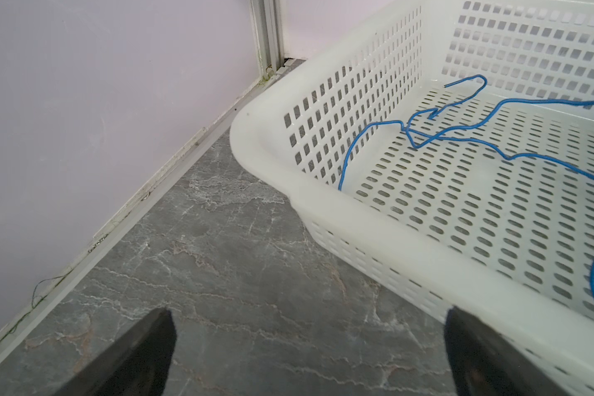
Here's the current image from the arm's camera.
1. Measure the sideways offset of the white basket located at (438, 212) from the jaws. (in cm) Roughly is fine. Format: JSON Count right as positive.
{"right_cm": 11}
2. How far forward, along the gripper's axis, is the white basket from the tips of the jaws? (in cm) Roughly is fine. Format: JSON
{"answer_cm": 12}
